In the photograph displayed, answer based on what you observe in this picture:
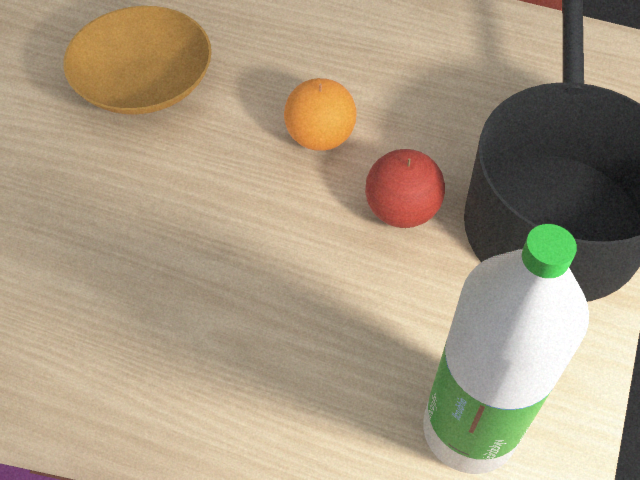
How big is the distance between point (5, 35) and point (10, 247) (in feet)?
1.082

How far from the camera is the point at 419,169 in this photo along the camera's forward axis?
828 mm

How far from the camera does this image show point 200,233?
2.871ft

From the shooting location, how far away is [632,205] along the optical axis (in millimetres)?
894

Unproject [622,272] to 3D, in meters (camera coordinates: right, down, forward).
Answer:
(0.294, 0.032, 0.794)

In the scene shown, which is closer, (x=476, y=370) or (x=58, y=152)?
(x=476, y=370)

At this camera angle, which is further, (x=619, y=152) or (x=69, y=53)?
(x=69, y=53)

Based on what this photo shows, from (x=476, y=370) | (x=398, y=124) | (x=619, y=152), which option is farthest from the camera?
(x=398, y=124)

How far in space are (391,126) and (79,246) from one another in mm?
379

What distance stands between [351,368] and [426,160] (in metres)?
0.226

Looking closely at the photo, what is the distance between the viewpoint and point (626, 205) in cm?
89.3

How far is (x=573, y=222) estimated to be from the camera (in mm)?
881

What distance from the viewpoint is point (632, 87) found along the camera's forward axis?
996 mm

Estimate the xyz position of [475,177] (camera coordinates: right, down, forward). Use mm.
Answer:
(155, -62, 812)

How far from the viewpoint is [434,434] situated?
0.718 meters

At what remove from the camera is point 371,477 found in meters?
0.731

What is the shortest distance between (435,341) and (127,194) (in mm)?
373
